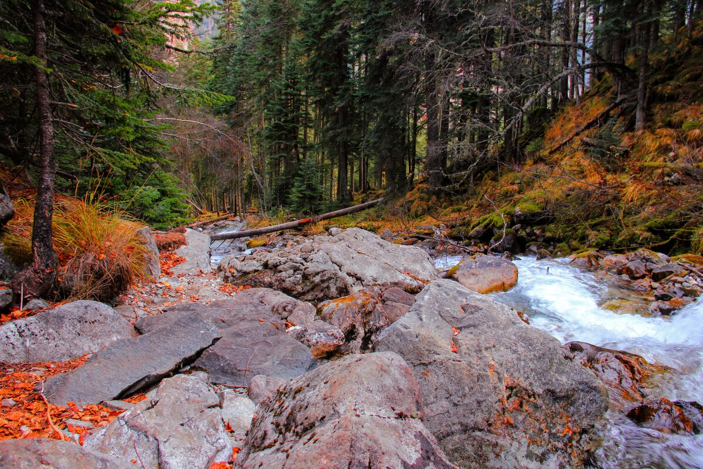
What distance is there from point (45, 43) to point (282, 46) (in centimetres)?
2492

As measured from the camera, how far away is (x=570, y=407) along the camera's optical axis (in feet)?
9.28

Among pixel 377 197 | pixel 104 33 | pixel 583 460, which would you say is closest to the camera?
pixel 583 460

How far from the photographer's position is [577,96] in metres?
14.9

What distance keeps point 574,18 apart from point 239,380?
17.3 metres

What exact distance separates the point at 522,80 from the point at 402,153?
20.7 feet

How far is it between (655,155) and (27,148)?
13.4m

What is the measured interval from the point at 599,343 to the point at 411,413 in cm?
428

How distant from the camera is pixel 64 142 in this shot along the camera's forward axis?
571 centimetres

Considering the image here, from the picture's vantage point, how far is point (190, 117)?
1708 centimetres

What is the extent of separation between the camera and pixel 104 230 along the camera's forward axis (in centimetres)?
431

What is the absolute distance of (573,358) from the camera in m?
3.28

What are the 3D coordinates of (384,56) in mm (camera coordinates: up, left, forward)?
(8395, -1563, 15750)

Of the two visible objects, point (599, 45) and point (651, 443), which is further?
point (599, 45)

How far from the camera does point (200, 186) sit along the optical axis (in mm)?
34969

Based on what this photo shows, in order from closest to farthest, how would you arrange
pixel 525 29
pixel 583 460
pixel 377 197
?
pixel 583 460 < pixel 525 29 < pixel 377 197

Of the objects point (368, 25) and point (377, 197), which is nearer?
point (368, 25)

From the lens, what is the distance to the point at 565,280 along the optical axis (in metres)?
6.99

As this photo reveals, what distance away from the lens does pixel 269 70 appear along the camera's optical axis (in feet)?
79.9

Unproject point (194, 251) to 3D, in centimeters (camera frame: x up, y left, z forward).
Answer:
(-39, 363, 773)

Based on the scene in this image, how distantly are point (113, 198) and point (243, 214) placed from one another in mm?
19665

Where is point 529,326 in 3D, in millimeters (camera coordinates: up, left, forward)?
(-916, -1770, 3311)

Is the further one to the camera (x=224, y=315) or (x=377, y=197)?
(x=377, y=197)
